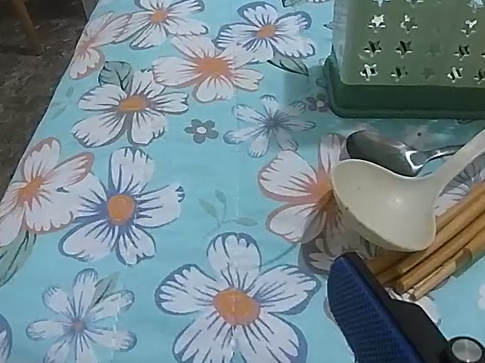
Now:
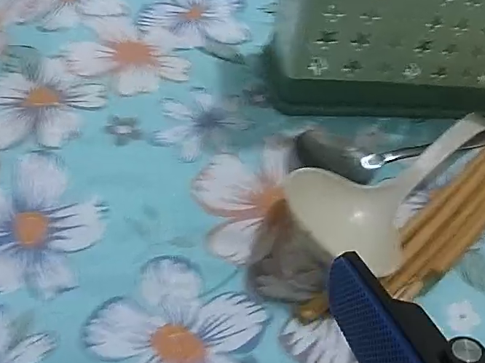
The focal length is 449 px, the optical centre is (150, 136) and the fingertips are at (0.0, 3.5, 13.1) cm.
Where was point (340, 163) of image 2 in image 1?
[387, 158]
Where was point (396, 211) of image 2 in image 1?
[435, 200]
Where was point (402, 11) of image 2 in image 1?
[437, 19]
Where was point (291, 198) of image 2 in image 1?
[336, 187]
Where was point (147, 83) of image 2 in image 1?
[223, 91]
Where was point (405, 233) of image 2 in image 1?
[442, 220]
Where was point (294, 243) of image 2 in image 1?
[341, 226]
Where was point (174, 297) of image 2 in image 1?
[236, 266]
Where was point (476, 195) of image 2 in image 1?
out of view
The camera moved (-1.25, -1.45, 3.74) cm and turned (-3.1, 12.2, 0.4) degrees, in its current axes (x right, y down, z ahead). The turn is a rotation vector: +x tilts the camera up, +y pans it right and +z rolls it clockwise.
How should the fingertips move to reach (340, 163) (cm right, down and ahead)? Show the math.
Same point in image 1: (387, 158)
Lens distortion: too large to triangulate
Estimated depth ≈ 19.7 cm
Right of the camera ≈ 8.9 cm
Down from the camera ≈ 1.3 cm
Offset = (right, down, depth) - fingertips = (8.9, 1.3, 19.7) - (0.0, 3.5, 13.1) = (8.9, -2.2, 6.6) cm
If I closed now, would that point be between the fingertips? no
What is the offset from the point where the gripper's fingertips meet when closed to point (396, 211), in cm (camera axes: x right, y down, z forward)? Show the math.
Same point in image 1: (435, 200)
Lens distortion: too large to triangulate
Estimated depth ≈ 18.2 cm
Right of the camera ≈ 11.3 cm
Down from the camera ≈ 3.4 cm
Offset = (right, down, depth) - fingertips = (11.3, 3.4, 18.2) - (0.0, 3.5, 13.1) = (11.3, -0.1, 5.1) cm
If I closed now, would that point be between the fingertips? no
